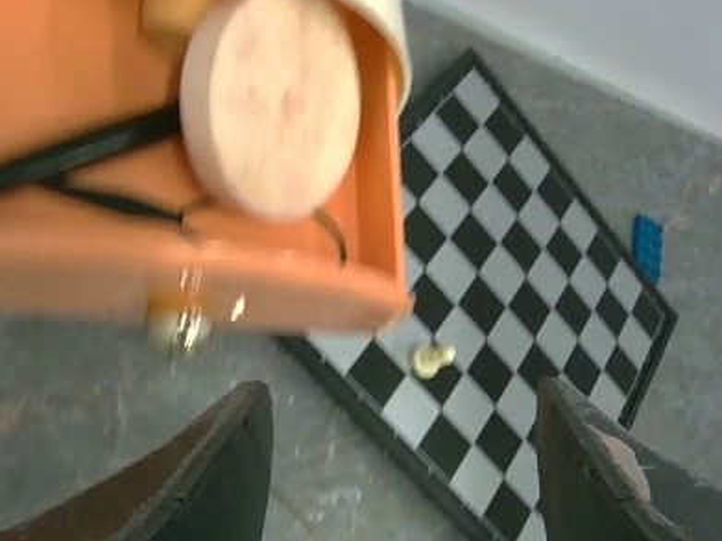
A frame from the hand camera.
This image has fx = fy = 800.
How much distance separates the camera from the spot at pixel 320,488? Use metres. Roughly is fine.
Roughly 0.50 metres.
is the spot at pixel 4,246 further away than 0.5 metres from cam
No.
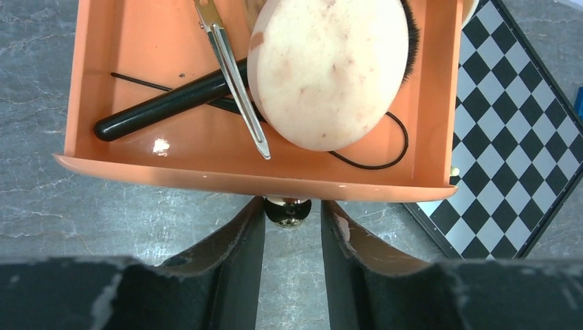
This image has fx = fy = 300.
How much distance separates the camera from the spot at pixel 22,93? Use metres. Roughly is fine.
Roughly 0.28 metres.
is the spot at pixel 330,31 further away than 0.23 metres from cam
No.
